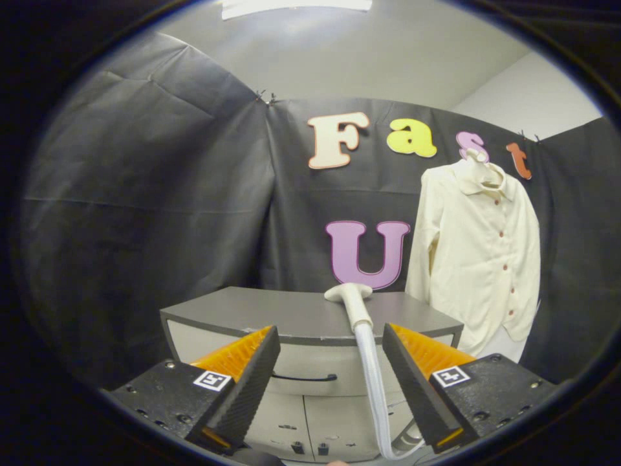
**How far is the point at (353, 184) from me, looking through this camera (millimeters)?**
Depth: 792 mm.

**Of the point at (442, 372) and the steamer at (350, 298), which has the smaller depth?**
That would be the point at (442, 372).

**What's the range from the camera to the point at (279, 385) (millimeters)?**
Its depth is about 260 mm.

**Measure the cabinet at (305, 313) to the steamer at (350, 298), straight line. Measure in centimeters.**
Just about 9.3 cm.

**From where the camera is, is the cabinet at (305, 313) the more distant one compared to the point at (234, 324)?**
yep

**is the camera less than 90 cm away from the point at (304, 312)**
yep

